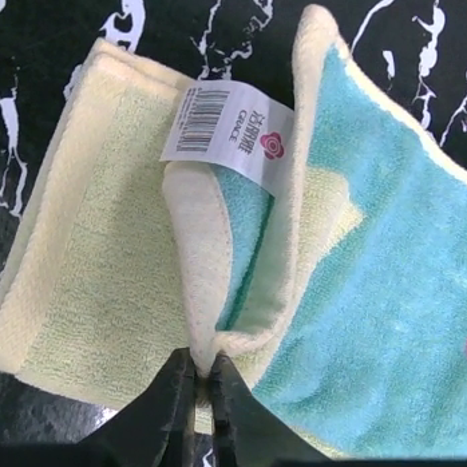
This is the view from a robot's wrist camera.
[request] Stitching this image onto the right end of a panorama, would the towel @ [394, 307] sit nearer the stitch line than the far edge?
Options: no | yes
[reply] no
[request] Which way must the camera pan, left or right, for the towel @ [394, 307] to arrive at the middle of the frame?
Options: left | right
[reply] right
